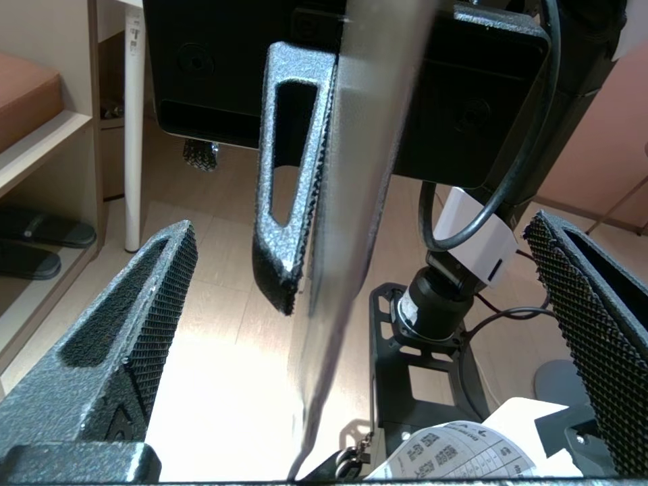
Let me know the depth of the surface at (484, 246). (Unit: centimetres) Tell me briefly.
The depth is 46.2 centimeters.
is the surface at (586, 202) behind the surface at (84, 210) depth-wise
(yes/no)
Yes.
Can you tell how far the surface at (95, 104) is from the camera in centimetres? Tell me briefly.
Roughly 98.9 centimeters.
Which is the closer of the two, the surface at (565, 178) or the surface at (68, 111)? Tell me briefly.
The surface at (68, 111) is closer.
